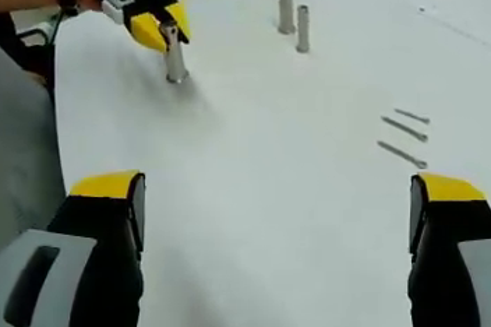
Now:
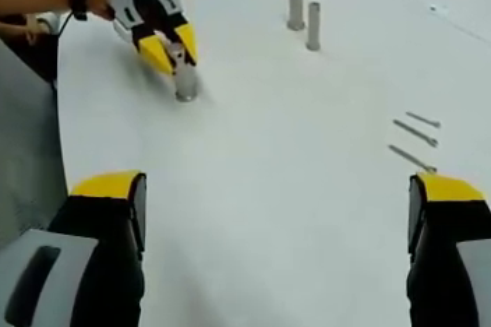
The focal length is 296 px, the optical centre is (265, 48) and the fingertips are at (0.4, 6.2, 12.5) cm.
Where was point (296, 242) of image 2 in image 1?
[290, 238]
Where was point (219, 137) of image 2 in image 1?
[214, 138]
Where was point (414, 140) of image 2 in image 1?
[403, 135]
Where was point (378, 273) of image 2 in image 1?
[375, 273]
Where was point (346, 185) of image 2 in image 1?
[337, 181]
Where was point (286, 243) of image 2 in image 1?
[280, 240]
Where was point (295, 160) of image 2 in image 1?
[286, 158]
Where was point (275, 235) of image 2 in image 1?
[269, 232]
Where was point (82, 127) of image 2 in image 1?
[80, 130]
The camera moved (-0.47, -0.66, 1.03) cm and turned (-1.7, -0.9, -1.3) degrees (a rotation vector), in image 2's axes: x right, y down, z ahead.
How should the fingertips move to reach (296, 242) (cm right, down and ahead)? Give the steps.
In image 1: (290, 238)
Lens distortion: too large to triangulate
Depth by eye: about 18.3 cm
Right of the camera: about 2.3 cm
Down from the camera: about 14.2 cm
From the fingertips = (right, down, depth) - fingertips = (2.3, 14.2, 18.3) - (0.4, 6.2, 12.5) = (1.9, 8.0, 5.8) cm
Between the fingers? no
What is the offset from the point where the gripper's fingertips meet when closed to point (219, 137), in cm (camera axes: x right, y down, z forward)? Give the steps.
In image 1: (214, 138)
Lens distortion: small
Without the rotation = (214, 138) rotated by (1.7, 0.9, 1.3) degrees = (217, 127)
Shift in y = 127 - 137 = -10 px
Pixels from centre = 127 - 48 = 79 px
Depth = (focal length * move down - pixels from centre * move ahead) / shift = (296 * (-0.66) - 79 * 1.03) / (-10) = (-195.36 - 81.37) / (-10) = -276.73 / (-10) = 27.7 cm
Right of the camera: about -4.4 cm
Down from the camera: about 8.6 cm
From the fingertips = (right, down, depth) - fingertips = (-4.4, 8.6, 27.7) - (0.4, 6.2, 12.5) = (-4.8, 2.4, 15.2) cm
Between the fingers? no
